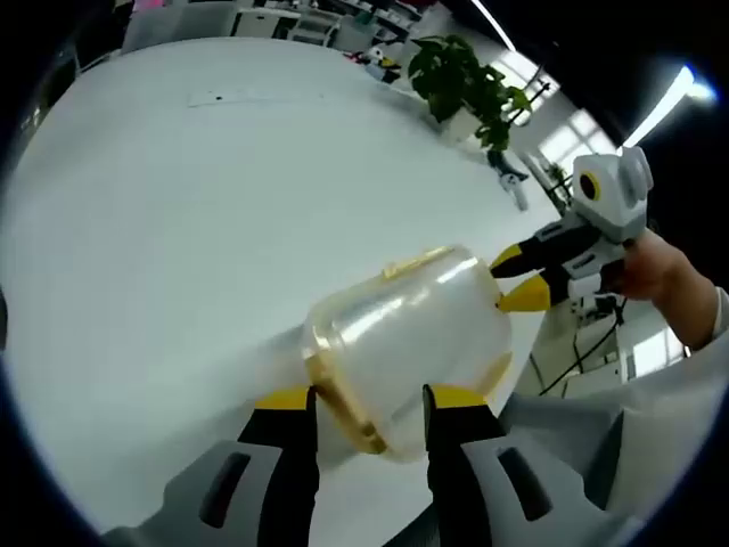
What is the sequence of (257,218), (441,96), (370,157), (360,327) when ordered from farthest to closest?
(441,96) → (370,157) → (257,218) → (360,327)

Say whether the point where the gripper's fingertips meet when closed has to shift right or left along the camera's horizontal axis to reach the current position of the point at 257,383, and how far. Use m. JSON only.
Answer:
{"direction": "left", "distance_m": 0.078}

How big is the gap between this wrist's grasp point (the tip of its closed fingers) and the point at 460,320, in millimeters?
80

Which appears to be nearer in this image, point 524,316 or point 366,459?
point 366,459

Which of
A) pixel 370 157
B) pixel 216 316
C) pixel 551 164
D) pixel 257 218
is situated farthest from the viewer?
pixel 551 164

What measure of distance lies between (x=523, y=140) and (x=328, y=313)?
557.0cm

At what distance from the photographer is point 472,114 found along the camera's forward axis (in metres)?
0.47

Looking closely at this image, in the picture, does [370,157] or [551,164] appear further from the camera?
[551,164]

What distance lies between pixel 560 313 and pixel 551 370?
1087 millimetres

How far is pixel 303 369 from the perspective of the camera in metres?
0.17

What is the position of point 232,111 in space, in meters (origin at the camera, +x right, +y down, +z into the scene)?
(-0.203, -0.243, 0.252)

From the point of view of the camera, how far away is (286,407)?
0.08 metres

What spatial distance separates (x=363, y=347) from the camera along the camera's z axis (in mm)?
122

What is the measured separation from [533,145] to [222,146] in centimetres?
549.2

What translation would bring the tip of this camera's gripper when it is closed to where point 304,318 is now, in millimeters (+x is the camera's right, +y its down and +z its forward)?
(-51, -16, 64)

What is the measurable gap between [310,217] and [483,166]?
638mm

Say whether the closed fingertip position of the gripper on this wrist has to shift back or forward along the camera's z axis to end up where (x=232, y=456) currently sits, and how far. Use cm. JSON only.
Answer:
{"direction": "back", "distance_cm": 7.6}

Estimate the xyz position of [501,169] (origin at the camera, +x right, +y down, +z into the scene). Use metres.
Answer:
(0.456, -0.368, 0.692)

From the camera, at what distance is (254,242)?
19.4cm

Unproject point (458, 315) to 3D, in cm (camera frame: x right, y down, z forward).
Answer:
(6.3, 2.9, 16.5)

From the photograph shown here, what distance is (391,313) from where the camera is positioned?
0.14 meters

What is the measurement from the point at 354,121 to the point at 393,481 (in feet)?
1.70

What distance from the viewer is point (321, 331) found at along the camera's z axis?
11.6cm

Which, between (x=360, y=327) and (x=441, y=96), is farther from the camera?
(x=441, y=96)

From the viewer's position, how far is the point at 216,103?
0.24 m

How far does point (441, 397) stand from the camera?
90 millimetres

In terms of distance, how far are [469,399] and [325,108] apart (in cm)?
46.3
